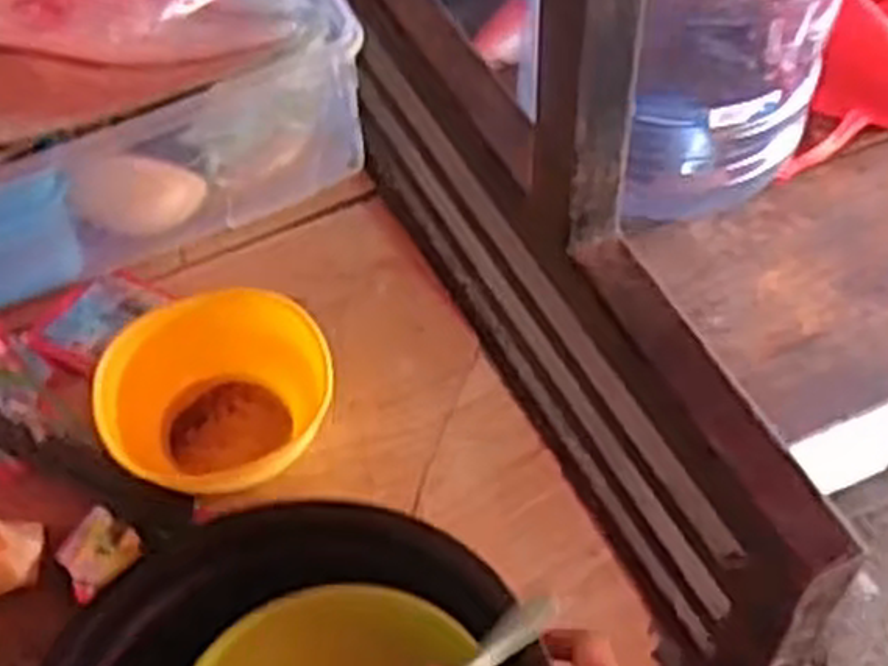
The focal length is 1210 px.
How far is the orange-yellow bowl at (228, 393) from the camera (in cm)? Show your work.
Edges: (90, 393), (335, 393)
Real size ≈ 14.3 cm
Size in the image = 335 - 90 = 245 px
Depth = focal length × real size / size in the image = 1210 × 14.3 / 245 = 70.6 cm
